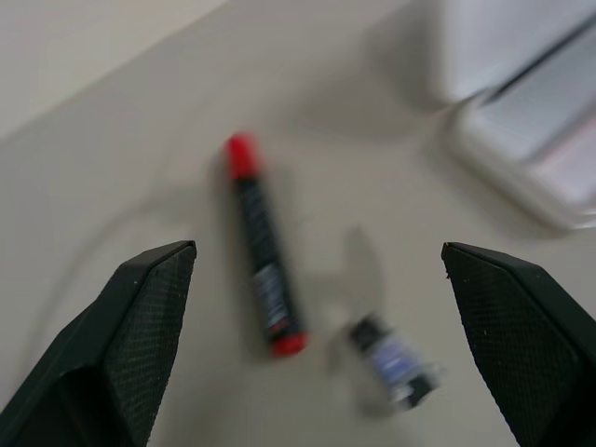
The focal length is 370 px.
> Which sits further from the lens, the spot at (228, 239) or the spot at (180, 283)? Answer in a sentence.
Comparing how far the spot at (180, 283) and the spot at (228, 239) are from the camera, the farther is the spot at (228, 239).
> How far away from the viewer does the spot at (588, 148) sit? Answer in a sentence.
Looking through the camera, the spot at (588, 148) is about 186 mm away.
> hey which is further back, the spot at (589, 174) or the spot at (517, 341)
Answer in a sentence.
Seen from the camera, of the spot at (589, 174) and the spot at (517, 341) the further one is the spot at (589, 174).
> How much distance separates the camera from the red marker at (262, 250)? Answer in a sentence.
The red marker at (262, 250) has a depth from the camera of 184 mm.
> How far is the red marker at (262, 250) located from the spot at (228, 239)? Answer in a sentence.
distance from the red marker at (262, 250) to the spot at (228, 239) is roughly 25 mm
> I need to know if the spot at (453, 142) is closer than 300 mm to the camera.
Yep
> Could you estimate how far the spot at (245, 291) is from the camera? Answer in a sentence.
Along the camera's viewing axis, the spot at (245, 291) is 183 mm out.
